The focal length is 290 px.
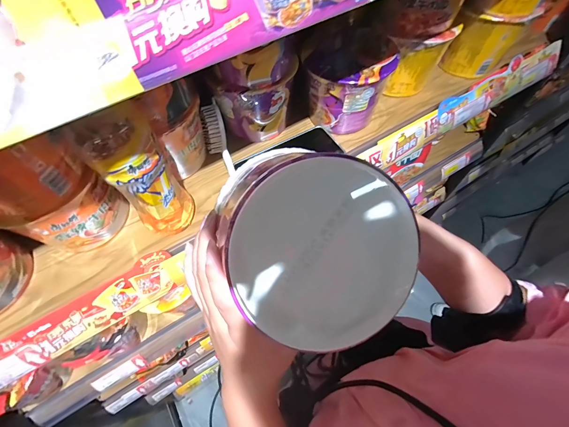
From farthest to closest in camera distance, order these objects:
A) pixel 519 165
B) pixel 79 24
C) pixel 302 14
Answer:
pixel 519 165 > pixel 302 14 > pixel 79 24

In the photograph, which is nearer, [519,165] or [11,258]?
[11,258]

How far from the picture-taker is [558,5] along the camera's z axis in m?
0.532

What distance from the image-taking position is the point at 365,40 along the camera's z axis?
412mm

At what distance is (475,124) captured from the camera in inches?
29.99

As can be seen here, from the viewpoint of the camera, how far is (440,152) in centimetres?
78.1

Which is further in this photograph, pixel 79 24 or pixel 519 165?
pixel 519 165

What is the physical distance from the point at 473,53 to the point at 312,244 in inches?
20.38

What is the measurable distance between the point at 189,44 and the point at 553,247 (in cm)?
101.3

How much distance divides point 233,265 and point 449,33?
18.54 inches

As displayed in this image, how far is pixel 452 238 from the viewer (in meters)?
0.265

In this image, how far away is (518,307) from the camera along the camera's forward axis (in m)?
0.290

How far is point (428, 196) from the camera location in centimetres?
94.2

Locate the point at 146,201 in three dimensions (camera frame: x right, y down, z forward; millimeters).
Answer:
(-153, -14, 318)

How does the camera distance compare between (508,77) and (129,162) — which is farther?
(508,77)

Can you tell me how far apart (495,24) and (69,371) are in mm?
913

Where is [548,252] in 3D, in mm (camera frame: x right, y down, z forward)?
(743, 109, 810)

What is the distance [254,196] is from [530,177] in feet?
6.365

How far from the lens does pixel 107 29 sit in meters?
0.150

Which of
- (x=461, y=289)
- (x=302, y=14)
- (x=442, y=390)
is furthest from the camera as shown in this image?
(x=461, y=289)

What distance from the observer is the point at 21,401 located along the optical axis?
445 millimetres

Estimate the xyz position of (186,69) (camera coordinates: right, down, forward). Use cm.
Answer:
(-6.0, -8.9, 17.8)

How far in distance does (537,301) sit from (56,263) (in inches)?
22.07
